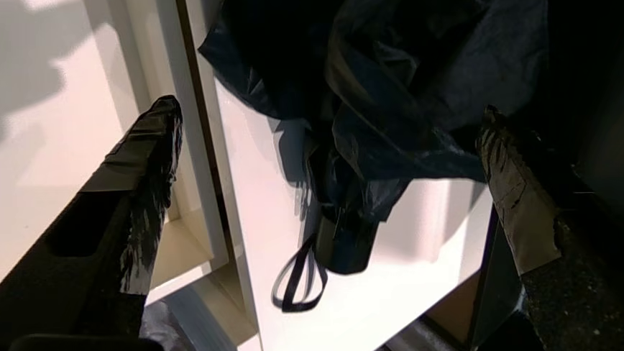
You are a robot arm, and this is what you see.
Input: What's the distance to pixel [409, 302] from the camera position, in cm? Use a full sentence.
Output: From where the picture was taken, pixel [409, 302] is about 49.4 centimeters away.
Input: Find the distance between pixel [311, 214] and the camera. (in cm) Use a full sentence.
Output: Pixel [311, 214] sits 32.4 centimeters from the camera.
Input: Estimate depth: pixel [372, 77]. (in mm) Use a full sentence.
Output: The camera is separated from pixel [372, 77] by 174 millimeters.
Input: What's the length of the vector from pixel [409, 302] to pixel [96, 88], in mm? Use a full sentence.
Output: The straight-line distance between pixel [409, 302] and pixel [96, 88] is 365 millimeters.
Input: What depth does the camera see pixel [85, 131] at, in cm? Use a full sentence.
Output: The depth of pixel [85, 131] is 32.3 centimeters.
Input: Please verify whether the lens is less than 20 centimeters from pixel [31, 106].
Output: Nope
